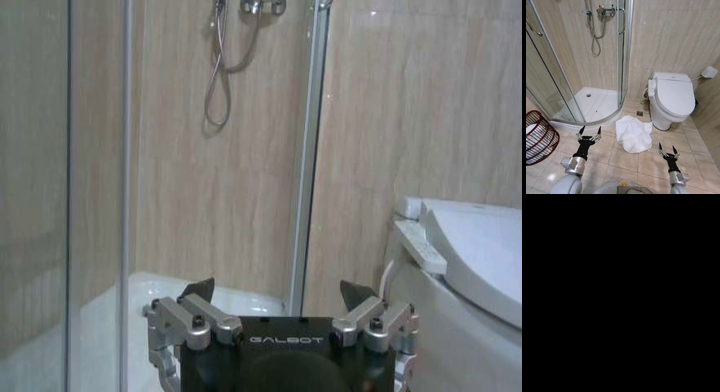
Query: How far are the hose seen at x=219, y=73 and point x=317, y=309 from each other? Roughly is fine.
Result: 1.0 meters
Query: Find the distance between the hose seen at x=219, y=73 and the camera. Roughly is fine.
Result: 1.3 meters
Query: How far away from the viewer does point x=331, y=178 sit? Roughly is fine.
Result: 1.3 meters
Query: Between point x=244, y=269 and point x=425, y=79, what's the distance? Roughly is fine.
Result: 1.1 meters
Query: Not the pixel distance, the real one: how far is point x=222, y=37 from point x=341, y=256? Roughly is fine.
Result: 1.0 meters
